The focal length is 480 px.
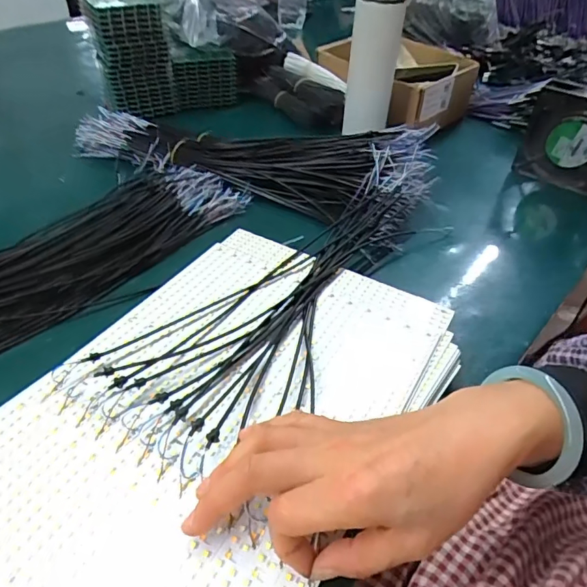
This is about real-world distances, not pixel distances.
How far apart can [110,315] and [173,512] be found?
22.3cm

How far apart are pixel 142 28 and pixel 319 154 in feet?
1.195

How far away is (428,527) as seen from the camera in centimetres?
23.0

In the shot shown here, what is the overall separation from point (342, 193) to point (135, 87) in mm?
413

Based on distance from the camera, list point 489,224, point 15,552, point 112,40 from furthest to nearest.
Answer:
point 112,40
point 489,224
point 15,552

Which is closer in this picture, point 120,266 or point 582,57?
point 120,266

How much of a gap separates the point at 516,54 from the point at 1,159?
0.999m

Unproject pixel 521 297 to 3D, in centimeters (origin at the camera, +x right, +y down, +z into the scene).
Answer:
(23.0, 0.4, 47.9)

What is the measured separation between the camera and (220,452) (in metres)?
0.311

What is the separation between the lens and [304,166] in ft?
1.940

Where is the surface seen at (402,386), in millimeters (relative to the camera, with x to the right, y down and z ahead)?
(82, 70, 357)

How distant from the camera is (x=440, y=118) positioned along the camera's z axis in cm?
77.2

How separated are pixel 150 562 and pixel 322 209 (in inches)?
16.76

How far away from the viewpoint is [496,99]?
2.645 ft

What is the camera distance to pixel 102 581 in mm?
253

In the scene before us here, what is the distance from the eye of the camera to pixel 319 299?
43.0 cm

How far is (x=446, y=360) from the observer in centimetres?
38.3

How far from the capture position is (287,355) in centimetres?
37.6

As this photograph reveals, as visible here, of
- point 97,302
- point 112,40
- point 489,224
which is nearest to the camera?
point 97,302

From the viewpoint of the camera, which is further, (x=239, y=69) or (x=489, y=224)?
(x=239, y=69)

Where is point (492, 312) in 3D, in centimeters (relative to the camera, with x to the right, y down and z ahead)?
(19.3, 1.8, 46.1)

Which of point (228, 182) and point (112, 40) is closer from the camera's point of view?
point (228, 182)

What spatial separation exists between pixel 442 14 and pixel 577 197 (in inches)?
26.52
